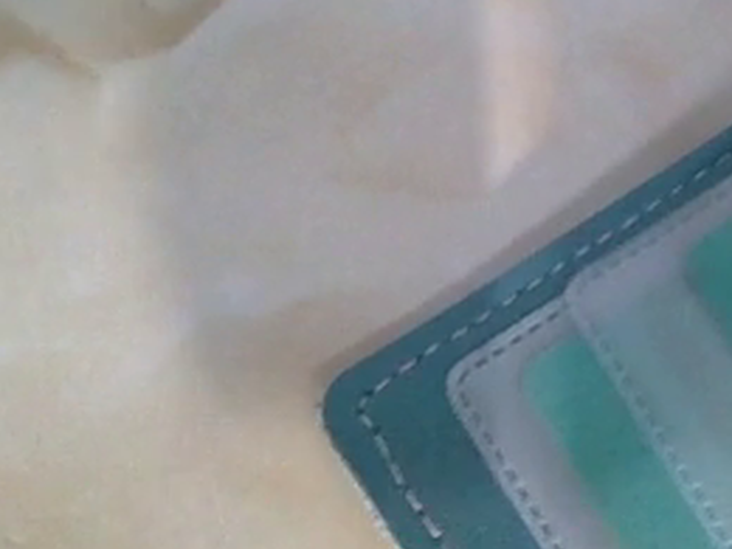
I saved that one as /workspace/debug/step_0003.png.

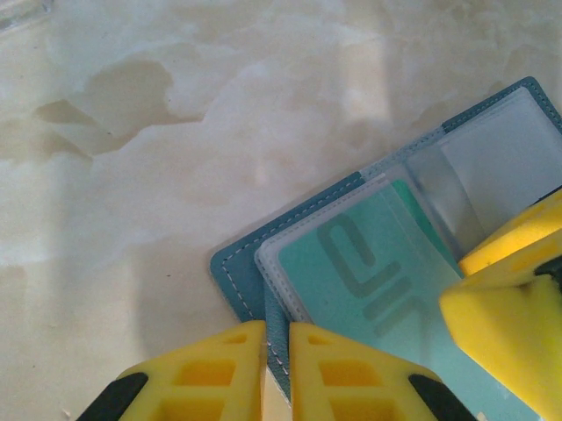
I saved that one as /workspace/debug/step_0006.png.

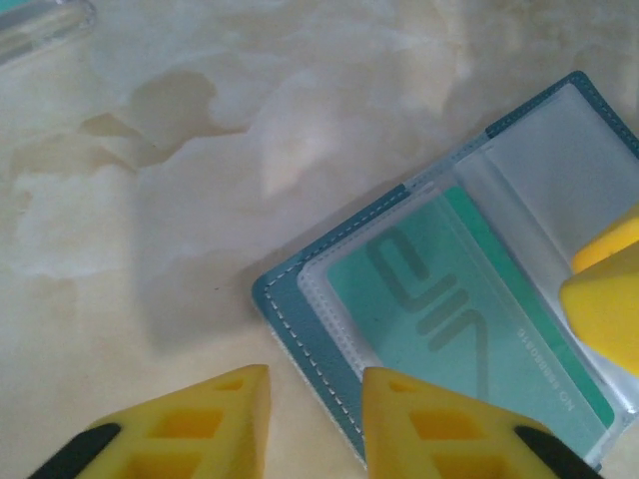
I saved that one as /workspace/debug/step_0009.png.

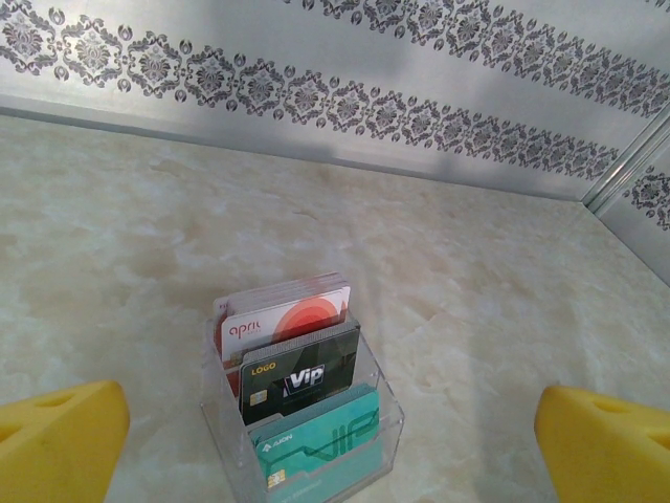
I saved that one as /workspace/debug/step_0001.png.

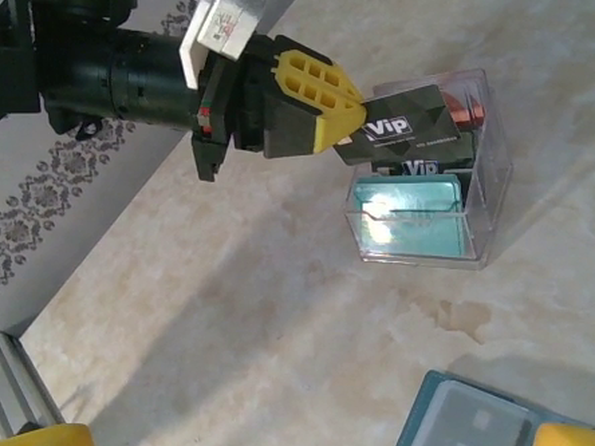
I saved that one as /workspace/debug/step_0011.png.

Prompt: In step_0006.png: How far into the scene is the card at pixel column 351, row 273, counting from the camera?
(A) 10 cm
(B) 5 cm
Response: A

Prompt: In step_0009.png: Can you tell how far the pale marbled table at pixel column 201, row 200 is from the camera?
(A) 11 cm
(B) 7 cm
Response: A

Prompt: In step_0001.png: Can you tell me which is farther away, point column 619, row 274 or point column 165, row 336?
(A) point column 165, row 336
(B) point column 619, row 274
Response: B

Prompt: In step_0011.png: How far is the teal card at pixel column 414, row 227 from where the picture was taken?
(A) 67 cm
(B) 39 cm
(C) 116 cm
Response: B

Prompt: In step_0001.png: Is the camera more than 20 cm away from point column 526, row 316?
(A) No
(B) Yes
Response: B

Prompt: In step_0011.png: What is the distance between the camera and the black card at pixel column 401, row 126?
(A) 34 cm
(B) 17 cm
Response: A

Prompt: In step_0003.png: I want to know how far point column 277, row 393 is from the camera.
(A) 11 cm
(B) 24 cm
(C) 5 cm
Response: A

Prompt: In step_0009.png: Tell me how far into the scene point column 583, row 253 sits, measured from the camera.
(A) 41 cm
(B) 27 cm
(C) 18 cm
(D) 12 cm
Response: D

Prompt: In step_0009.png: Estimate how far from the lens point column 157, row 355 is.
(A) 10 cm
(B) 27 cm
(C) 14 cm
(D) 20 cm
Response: A

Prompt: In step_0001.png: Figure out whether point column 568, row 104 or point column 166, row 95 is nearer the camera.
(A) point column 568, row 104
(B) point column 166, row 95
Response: B

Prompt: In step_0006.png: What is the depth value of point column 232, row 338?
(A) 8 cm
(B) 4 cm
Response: A

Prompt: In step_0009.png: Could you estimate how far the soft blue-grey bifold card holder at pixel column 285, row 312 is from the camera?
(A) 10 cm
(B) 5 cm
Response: A

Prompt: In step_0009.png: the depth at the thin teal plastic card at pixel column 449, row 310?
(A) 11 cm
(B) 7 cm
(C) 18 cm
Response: A

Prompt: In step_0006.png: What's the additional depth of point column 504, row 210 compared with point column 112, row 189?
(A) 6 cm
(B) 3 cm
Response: B

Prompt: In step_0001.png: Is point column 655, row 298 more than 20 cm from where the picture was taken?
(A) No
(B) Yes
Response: B

